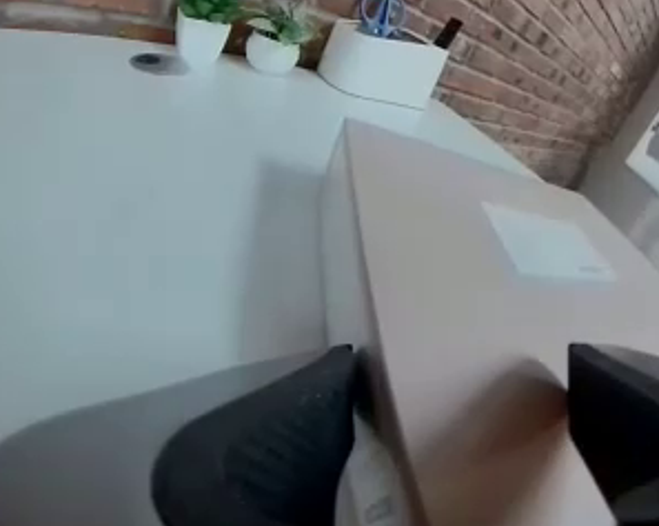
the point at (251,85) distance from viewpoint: 13.6 in
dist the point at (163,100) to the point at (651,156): 74.3 in
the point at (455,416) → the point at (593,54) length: 50.2 in
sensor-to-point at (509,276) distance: 4.3 in
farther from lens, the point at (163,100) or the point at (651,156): the point at (651,156)
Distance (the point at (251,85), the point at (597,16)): 40.8 in
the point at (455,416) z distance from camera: 3.2 in
